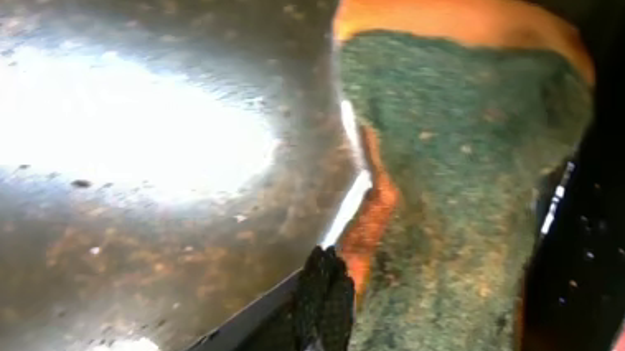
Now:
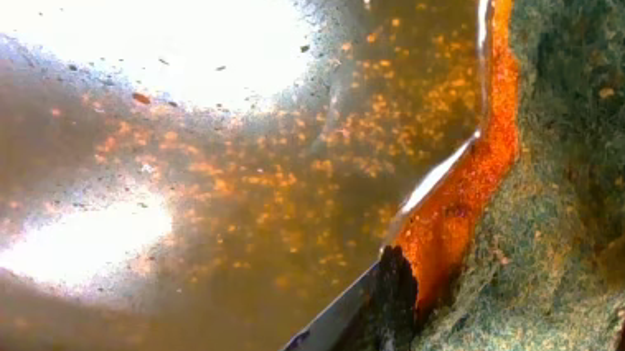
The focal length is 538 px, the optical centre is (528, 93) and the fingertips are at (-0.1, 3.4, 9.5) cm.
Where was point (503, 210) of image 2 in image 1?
[392, 241]
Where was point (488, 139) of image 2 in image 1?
[378, 187]
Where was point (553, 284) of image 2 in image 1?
[431, 295]
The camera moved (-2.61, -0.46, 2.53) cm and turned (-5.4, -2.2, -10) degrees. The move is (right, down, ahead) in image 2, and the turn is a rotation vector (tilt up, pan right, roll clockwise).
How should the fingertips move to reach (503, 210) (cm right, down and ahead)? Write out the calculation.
Match in image 1: (392, 241)
Lens distortion: small
Without the rotation = (392, 241) rotated by (5.4, 2.2, 10) degrees = (397, 164)
Shift in x = 397 - 503 = -106 px
Pixels from centre = 397 - 528 = -131 px
Depth = (focal length * move right - pixels from centre * move ahead) / shift = (538 * (-2.61) - (-131) * 2.53) / (-106) = (-1404.18 - (-331.43)) / (-106) = -1072.75 / (-106) = 10.1 cm
Right of the camera = (x - centre x) * depth / focal length = (503 - 528) * 10.1 / 538 = -0.5 cm
Down from the camera = (y - centre y) * depth / focal length = (210 - 93) * 10.1 / 538 = 2.2 cm
From the fingertips = (right, down, depth) - fingertips = (-0.5, 2.2, 10.1) - (-0.1, 3.4, 9.5) = (-0.4, -1.2, 0.6) cm
If I closed now, would that point be between the fingertips? maybe
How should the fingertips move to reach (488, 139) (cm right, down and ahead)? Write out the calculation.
Match in image 1: (378, 187)
Lens distortion: small
Without the rotation = (378, 187) rotated by (5.4, 2.2, 10) degrees = (392, 110)
Shift in x = 392 - 488 = -96 px
Pixels from centre = 392 - 528 = -136 px
Depth = (focal length * move right - pixels from centre * move ahead) / shift = (538 * (-2.61) - (-136) * 2.53) / (-96) = (-1404.18 - (-344.08)) / (-96) = -1060.1 / (-96) = 11.0 cm
Right of the camera = (x - centre x) * depth / focal length = (488 - 528) * 11.0 / 538 = -0.8 cm
Down from the camera = (y - centre y) * depth / focal length = (139 - 93) * 11.0 / 538 = 0.9 cm
From the fingertips = (right, down, depth) - fingertips = (-0.8, 0.9, 11.0) - (-0.1, 3.4, 9.5) = (-0.7, -2.5, 1.5) cm
If I closed now, would that point be between the fingertips? no
